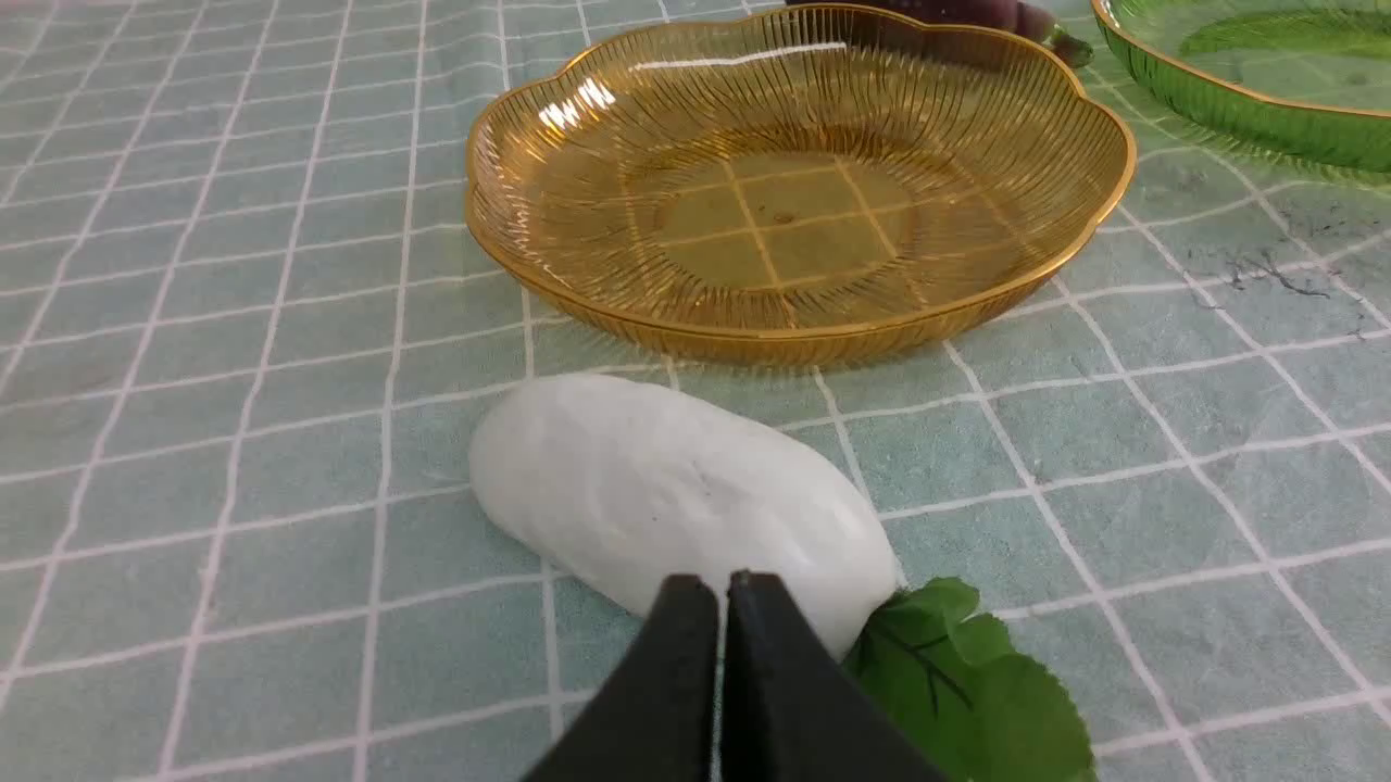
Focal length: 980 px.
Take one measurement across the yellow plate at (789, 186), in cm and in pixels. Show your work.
True size ≈ 23.3 cm
Opposite edges: (466, 199), (1132, 170)
Size in pixels = √((1132 − 466)² + (199 − 170)²) = 667 px
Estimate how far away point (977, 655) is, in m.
0.211
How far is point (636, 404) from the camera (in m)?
0.251
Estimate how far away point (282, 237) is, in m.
0.422
